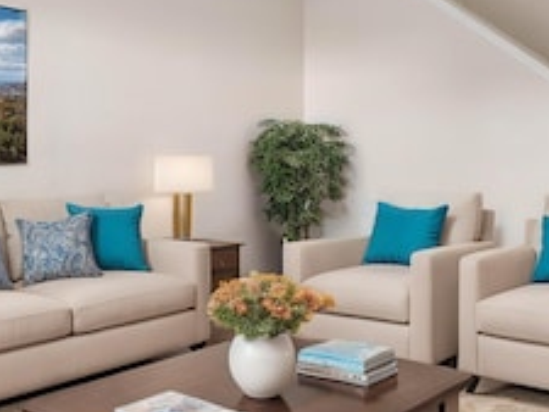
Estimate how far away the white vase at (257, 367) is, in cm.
220.3
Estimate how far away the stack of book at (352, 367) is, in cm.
240.6
